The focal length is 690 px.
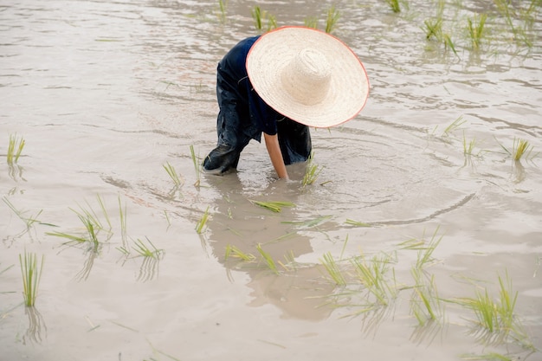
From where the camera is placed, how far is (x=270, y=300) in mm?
2562

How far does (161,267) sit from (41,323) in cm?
54

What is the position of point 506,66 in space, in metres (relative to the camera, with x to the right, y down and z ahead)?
(1.93, -0.93, 5.67)

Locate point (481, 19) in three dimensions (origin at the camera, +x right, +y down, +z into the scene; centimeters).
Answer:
(188, -143, 618)

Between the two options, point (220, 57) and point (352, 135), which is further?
point (220, 57)

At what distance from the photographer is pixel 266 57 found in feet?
10.7

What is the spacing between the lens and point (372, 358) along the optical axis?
88.6 inches

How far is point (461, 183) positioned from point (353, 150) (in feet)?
2.38

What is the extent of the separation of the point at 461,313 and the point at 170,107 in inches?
112

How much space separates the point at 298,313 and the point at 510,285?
2.79 feet

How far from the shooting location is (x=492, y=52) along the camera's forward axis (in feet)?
19.7

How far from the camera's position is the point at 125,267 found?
274cm

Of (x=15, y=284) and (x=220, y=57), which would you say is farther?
(x=220, y=57)

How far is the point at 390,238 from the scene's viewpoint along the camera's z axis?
3.07m

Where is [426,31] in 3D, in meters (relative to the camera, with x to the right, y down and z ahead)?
(1.45, -1.39, 6.50)

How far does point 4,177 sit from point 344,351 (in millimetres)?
2116

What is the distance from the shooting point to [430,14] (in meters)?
7.29

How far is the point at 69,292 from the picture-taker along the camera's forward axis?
255 cm

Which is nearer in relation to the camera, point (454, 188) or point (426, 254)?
point (426, 254)

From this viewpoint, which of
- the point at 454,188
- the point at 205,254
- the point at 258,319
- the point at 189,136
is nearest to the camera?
the point at 258,319

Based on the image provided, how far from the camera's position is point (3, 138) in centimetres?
409

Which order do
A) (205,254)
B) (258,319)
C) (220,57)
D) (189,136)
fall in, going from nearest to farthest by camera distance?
(258,319) < (205,254) < (189,136) < (220,57)

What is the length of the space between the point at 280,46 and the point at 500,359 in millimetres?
1757
